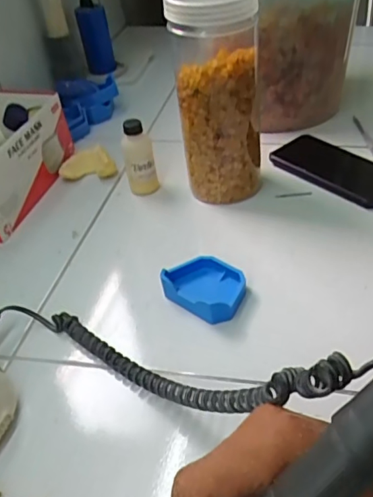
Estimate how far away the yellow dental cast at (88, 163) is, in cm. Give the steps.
Edge pixels: (58, 171), (117, 167)
True size ≈ 7.6 cm
Size in pixels = √((117 - 58)² + (171 - 167)²) = 59 px
Focal length ≈ 500 px
Distance from the camera = focal length × true size / size in pixels = 500 × 7.6 / 59 = 64.4 cm
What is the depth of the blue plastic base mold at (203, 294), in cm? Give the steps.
Edge pixels: (162, 269), (239, 308)
True size ≈ 8.3 cm
Size in pixels = √((239 - 162)² + (308 - 269)²) = 86 px
Distance from the camera = focal length × true size / size in pixels = 500 × 8.3 / 86 = 48.3 cm
